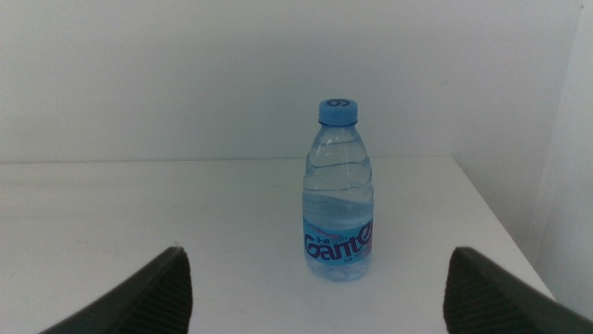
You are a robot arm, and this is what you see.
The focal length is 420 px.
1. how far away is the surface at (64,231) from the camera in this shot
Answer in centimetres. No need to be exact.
~48 cm
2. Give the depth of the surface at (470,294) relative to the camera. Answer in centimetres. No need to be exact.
~10 cm
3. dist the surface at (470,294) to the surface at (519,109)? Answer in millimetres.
~599 mm
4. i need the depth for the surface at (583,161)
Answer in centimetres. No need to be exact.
~54 cm
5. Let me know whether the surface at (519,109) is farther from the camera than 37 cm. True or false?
true
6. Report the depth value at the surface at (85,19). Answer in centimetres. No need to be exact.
~57 cm
